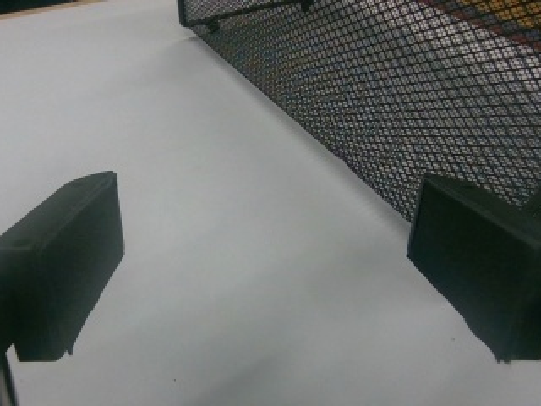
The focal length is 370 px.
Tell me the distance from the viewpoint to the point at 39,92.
About 25.5 centimeters

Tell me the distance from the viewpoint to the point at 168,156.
About 21.3 centimeters

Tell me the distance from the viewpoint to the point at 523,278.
About 7.1 centimeters

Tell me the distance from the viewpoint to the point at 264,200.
About 19.3 centimeters

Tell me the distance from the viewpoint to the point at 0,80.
About 26.5 centimeters

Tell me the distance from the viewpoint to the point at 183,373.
About 13.0 centimeters

